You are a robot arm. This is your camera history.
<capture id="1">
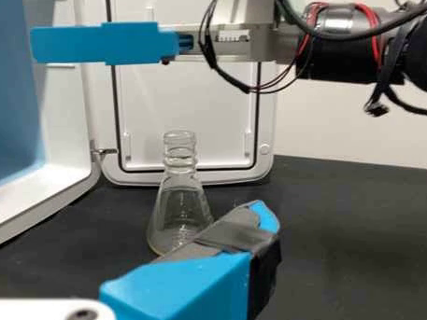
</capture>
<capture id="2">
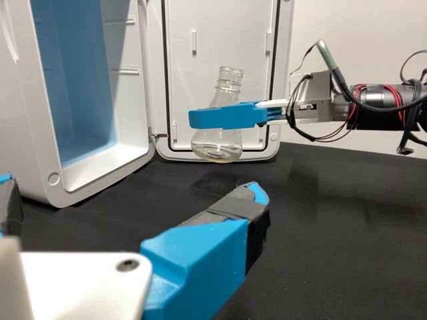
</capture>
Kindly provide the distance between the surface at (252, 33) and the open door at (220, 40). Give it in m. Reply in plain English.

roughly 0.062 meters

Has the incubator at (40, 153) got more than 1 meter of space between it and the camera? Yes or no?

no

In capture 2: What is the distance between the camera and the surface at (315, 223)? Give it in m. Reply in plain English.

Depth: 0.438 meters.

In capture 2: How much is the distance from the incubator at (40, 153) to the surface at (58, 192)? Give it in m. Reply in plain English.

Somewhere around 0.066 meters.

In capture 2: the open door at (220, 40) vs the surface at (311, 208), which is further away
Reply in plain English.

The open door at (220, 40) sits farther back.

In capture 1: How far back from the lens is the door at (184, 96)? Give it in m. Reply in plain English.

Roughly 0.633 meters.

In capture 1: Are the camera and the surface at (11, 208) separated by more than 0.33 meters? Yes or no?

yes

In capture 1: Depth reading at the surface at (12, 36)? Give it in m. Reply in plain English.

Somewhere near 0.617 meters.

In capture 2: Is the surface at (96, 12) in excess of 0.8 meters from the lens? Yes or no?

no

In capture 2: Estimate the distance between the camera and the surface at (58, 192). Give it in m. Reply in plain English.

Approximately 0.445 meters.

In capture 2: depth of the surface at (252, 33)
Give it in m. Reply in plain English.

0.576 meters, roughly.

